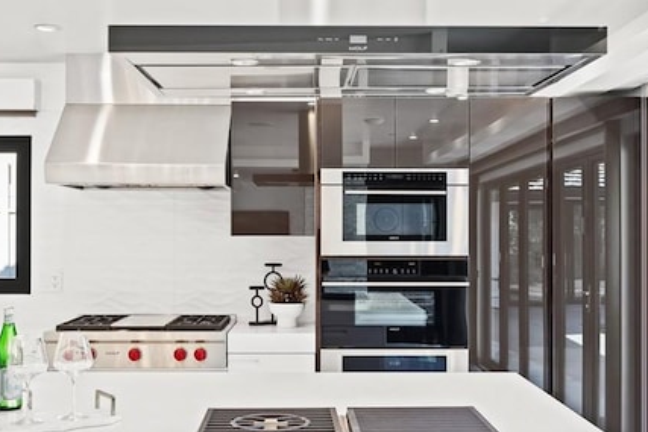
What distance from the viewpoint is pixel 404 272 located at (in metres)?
4.02

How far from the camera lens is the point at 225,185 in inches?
163

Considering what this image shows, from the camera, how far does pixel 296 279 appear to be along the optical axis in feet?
14.7

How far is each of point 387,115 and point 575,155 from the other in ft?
2.97

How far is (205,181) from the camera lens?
13.2 ft

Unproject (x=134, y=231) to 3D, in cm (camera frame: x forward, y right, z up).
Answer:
(456, -103, -8)

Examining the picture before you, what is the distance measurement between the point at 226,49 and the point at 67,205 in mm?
2934

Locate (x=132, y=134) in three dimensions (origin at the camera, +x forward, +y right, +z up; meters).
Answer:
(4.15, -0.95, 0.41)

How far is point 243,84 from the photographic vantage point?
216 centimetres

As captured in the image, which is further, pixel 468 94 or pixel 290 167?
pixel 290 167

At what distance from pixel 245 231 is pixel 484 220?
1178mm

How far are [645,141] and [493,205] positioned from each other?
737 mm

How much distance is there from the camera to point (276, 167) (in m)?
4.16

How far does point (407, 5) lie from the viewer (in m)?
1.83

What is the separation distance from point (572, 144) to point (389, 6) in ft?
7.93

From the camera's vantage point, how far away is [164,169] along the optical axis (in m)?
4.04

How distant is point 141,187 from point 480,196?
1734mm

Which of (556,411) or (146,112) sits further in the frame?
(146,112)

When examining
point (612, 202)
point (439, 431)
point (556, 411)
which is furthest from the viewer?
point (612, 202)

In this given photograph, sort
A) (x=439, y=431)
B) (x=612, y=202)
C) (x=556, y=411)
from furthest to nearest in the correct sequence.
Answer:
(x=612, y=202)
(x=556, y=411)
(x=439, y=431)

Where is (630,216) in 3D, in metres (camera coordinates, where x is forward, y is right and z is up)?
(3.91, 1.41, 0.00)

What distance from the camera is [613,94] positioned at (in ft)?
13.1

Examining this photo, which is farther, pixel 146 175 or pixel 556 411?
pixel 146 175
